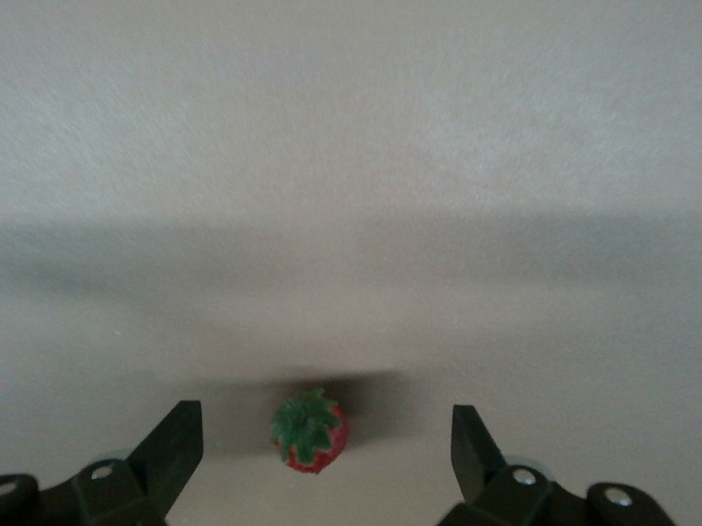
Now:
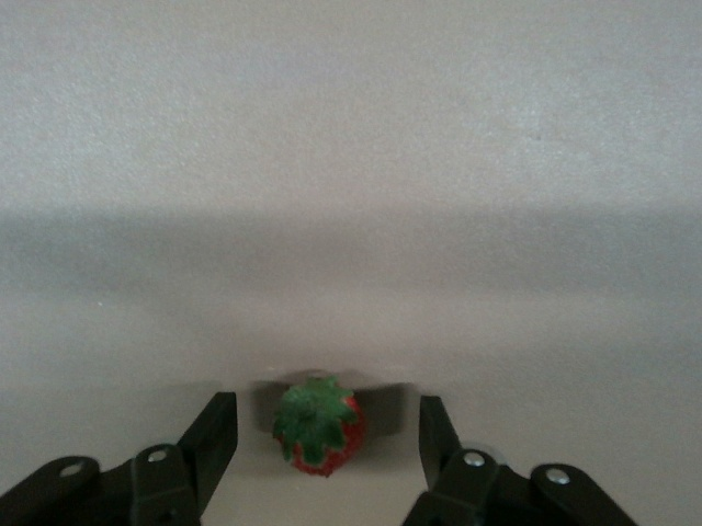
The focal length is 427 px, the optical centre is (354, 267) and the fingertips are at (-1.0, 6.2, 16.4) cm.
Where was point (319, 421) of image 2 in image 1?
[309, 427]
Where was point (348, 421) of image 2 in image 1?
[334, 426]
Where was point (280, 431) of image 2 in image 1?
[276, 436]
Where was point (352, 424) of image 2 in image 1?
[338, 428]
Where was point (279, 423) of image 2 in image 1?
[275, 429]
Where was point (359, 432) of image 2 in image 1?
[344, 432]
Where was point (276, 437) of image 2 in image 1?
[274, 442]
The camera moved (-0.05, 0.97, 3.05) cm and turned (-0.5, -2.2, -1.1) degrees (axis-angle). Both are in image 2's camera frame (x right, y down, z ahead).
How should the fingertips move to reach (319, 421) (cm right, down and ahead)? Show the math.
Same point in image 1: (309, 427)
Lens distortion: small
Corrected for the turn = (309, 427) rotated by (0.5, 2.2, 1.1) degrees = (323, 421)
Disparity in x = 323 - 319 = 4 px, too small to triangulate
Depth by eye ≈ 14.2 cm
Right of the camera = (x - centre x) · depth / focal length = (319 - 354) · 14.2 / 427 = -1.2 cm
Down from the camera = (y - centre y) · depth / focal length = (421 - 267) · 14.2 / 427 = 5.1 cm
From the fingertips = (right, down, depth) - fingertips = (-1.2, 5.1, 14.2) - (-1.0, 6.2, 16.4) = (-0.2, -1.1, -2.2) cm
Between the fingers? maybe
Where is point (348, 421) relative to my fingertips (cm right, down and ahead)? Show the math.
Same point in image 1: (334, 426)
Lens distortion: small
Corrected for the turn = (334, 426) rotated by (0.5, 2.2, 1.1) degrees = (347, 421)
Disparity in x = 347 - 348 = -1 px, too small to triangulate
Depth by eye ≈ 14.4 cm
Right of the camera = (x - centre x) · depth / focal length = (348 - 354) · 14.4 / 427 = -0.2 cm
Down from the camera = (y - centre y) · depth / focal length = (421 - 267) · 14.4 / 427 = 5.2 cm
From the fingertips = (right, down, depth) - fingertips = (-0.2, 5.2, 14.4) - (-1.0, 6.2, 16.4) = (0.8, -1.0, -2.0) cm
Between the fingers? maybe
